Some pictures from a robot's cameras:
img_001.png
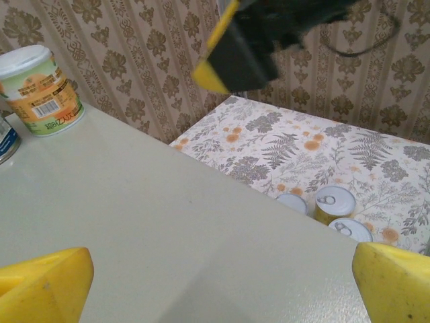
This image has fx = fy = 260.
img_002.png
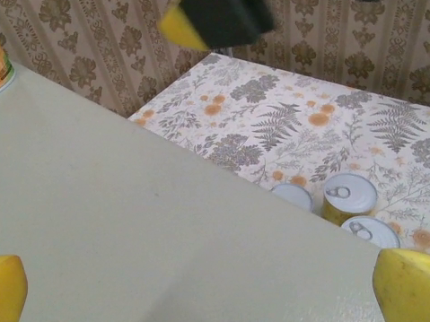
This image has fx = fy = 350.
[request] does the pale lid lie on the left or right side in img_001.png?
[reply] right
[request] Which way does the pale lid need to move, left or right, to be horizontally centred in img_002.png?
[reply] left
